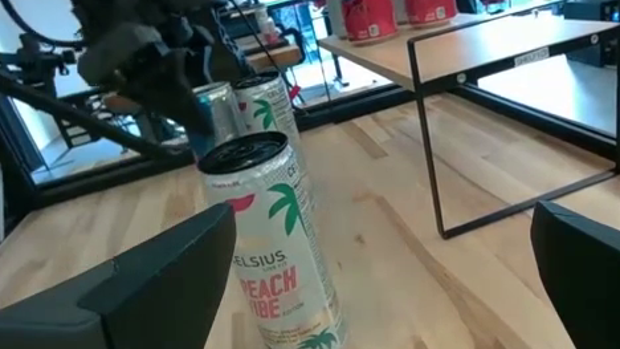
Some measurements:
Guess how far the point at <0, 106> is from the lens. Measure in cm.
71.2

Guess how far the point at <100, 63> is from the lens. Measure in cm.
30.5

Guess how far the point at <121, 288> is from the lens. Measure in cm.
6.6

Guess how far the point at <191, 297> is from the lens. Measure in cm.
8.3

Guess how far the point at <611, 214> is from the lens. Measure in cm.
34.8

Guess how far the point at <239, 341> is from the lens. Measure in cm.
34.0

